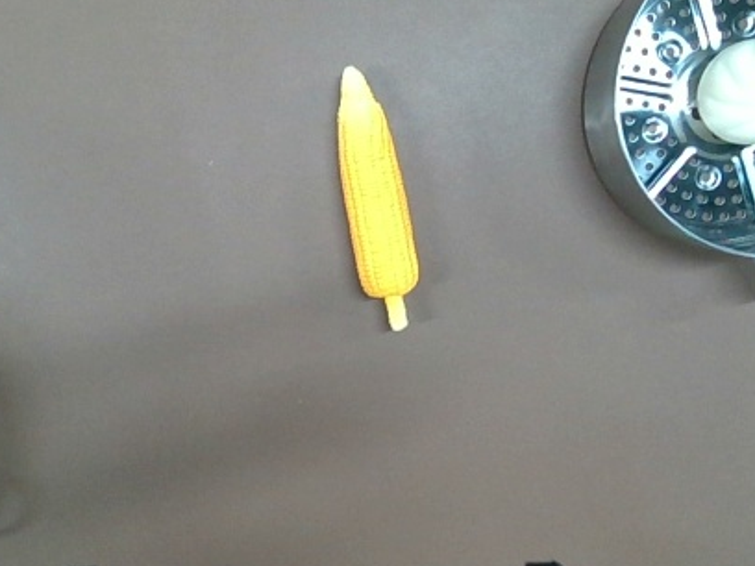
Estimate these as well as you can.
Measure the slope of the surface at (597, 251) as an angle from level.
0 deg
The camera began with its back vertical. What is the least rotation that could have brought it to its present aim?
82 deg
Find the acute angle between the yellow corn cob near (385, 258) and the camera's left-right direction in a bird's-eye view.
81 deg
